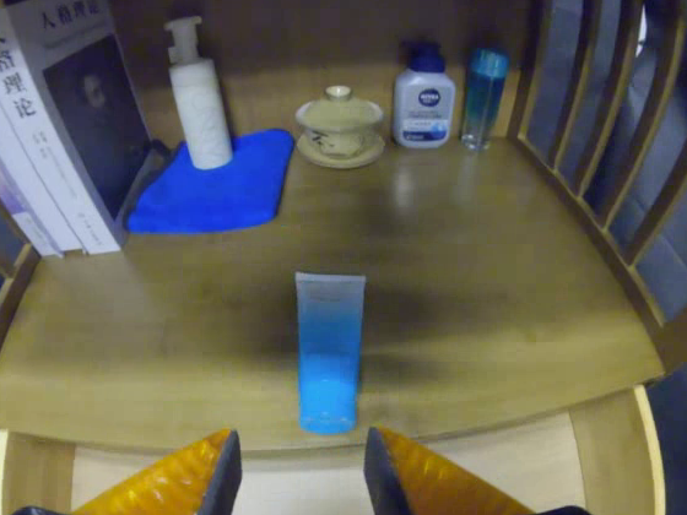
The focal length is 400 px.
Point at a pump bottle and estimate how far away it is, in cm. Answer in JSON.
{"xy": [198, 96], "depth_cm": 31.6}
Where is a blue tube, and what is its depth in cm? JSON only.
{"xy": [330, 353], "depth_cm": 20.7}
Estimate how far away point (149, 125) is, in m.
0.372
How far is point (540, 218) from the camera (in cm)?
29.8
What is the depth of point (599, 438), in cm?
23.1
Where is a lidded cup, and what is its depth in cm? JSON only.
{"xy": [340, 126], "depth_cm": 32.3}
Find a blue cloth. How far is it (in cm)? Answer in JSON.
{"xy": [217, 185], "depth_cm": 34.7}
